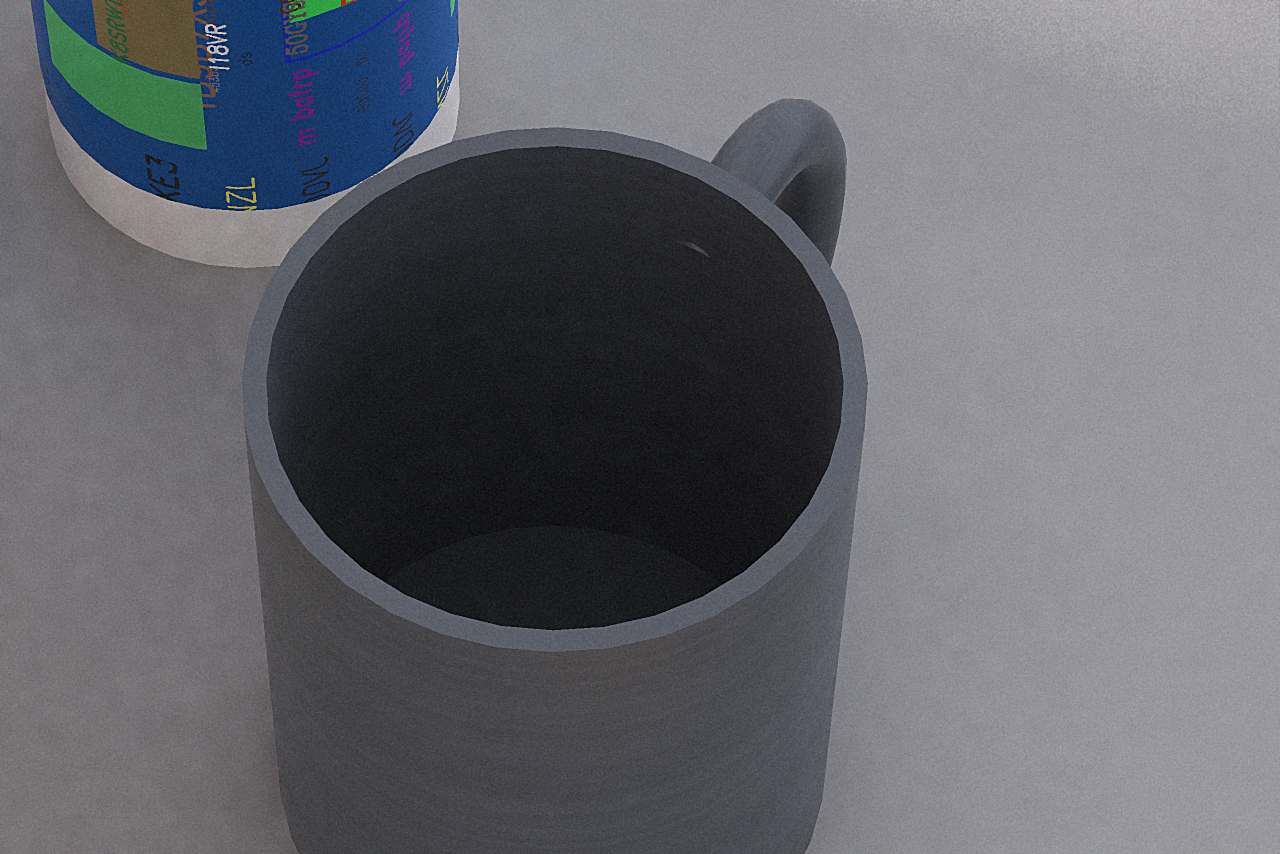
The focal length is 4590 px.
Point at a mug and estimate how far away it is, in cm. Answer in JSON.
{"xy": [560, 478], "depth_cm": 65.6}
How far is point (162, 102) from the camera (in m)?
0.663
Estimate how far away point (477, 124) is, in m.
0.711
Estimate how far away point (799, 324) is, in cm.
59.0
